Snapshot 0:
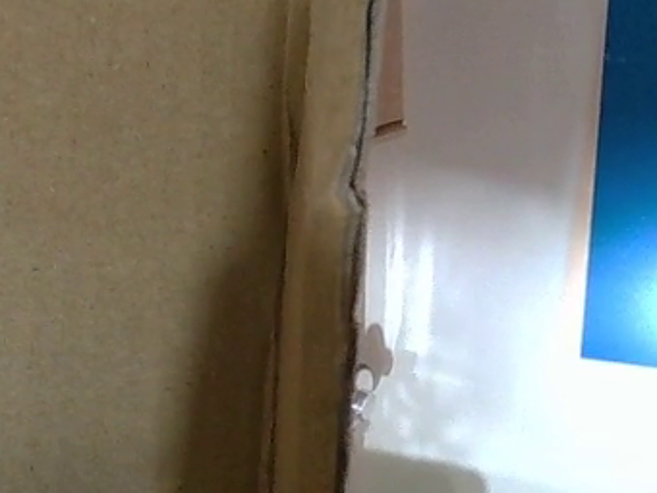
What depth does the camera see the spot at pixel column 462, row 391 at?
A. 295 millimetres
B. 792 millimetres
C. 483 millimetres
C
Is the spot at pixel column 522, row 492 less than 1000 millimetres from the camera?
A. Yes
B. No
A
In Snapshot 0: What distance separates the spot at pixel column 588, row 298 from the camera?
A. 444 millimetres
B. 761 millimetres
A
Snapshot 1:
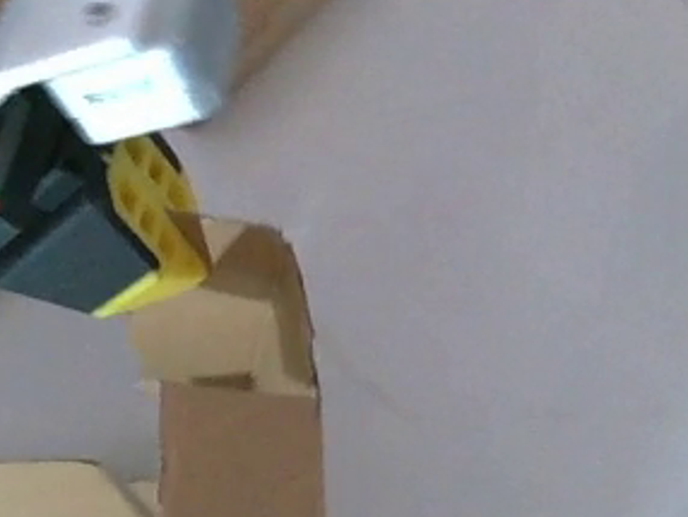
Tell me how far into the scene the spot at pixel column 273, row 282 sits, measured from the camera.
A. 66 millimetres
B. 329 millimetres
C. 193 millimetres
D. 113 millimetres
B
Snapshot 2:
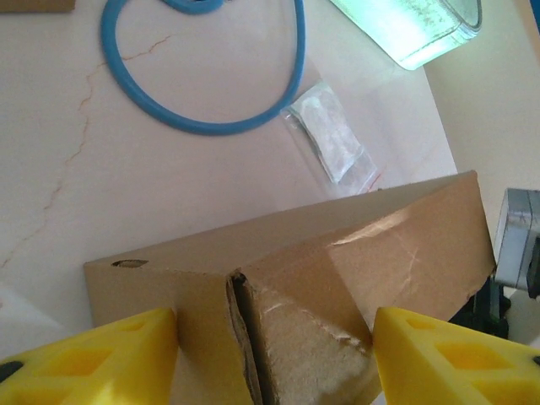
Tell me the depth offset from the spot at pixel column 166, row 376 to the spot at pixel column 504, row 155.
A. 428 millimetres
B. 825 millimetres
A
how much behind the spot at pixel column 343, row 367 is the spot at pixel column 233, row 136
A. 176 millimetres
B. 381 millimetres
A
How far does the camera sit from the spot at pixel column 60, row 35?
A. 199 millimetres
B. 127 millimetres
A
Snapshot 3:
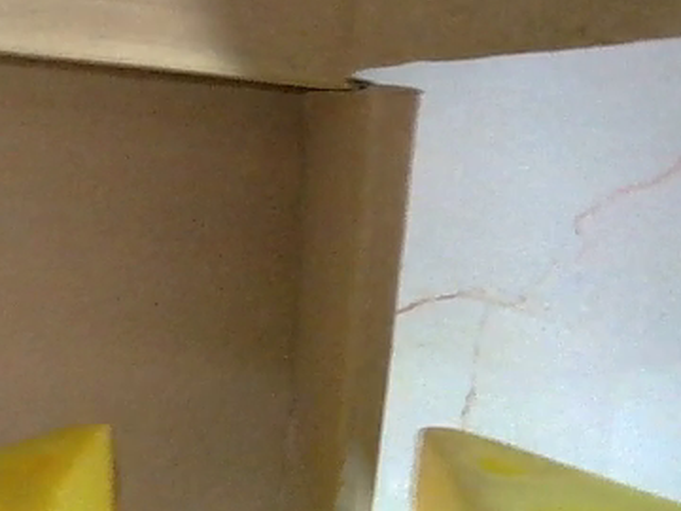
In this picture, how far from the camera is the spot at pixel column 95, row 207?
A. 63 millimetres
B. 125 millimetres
B
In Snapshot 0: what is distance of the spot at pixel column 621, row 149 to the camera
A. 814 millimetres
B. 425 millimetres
B
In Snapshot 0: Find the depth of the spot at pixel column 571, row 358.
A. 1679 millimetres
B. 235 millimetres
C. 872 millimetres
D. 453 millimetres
D
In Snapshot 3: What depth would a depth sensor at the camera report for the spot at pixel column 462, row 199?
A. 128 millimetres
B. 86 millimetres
A
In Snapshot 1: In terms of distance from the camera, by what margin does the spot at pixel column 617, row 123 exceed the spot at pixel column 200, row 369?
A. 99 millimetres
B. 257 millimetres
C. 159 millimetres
C
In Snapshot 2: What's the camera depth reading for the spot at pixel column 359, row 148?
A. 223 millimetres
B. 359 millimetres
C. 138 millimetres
B
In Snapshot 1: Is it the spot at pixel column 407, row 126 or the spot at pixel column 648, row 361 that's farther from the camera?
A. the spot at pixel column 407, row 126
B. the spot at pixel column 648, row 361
A
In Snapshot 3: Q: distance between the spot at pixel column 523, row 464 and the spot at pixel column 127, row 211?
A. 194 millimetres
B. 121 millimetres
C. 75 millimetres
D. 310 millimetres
C
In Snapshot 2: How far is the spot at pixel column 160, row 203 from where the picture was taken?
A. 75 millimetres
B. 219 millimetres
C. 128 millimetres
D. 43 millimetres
B
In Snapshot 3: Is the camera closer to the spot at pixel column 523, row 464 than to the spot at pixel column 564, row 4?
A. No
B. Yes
A
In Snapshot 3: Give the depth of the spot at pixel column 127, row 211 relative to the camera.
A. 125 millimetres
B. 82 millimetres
A
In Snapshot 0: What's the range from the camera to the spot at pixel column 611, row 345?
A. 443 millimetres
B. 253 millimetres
A
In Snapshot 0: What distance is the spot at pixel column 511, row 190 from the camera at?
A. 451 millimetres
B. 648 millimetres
A
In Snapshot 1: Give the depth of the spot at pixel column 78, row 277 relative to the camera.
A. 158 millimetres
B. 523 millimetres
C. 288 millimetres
C
